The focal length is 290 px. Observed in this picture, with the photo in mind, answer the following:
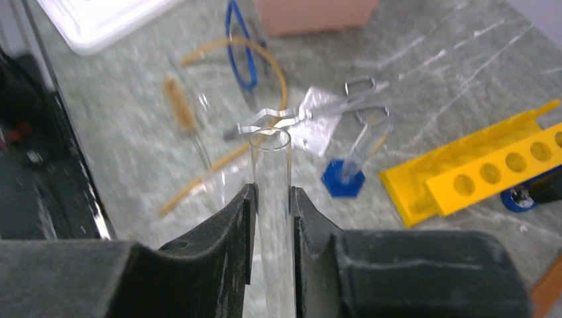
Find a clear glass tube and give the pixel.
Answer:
(270, 156)

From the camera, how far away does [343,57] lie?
44.6 centimetres

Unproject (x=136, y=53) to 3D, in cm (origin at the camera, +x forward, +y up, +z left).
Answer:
(45.2, 16.5, 23.7)

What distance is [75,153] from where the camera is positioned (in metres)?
0.395

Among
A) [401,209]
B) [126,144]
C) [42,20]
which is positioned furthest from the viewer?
[42,20]

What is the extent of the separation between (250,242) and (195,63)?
15.08 inches

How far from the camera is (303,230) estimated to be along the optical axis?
0.088 metres

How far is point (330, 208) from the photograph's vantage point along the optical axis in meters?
0.371

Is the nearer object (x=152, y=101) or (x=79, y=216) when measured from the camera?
(x=79, y=216)

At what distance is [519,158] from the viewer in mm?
299

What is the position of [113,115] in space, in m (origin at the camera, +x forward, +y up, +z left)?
(0.417, 0.061, 0.252)

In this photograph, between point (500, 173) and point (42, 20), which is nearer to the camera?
point (500, 173)

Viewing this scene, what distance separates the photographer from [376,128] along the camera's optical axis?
0.408 meters

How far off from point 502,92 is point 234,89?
1.313 ft

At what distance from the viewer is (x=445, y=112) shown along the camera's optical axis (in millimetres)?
415

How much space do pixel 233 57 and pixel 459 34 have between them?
0.365 m

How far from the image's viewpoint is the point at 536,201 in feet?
1.089

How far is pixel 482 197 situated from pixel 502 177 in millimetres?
32
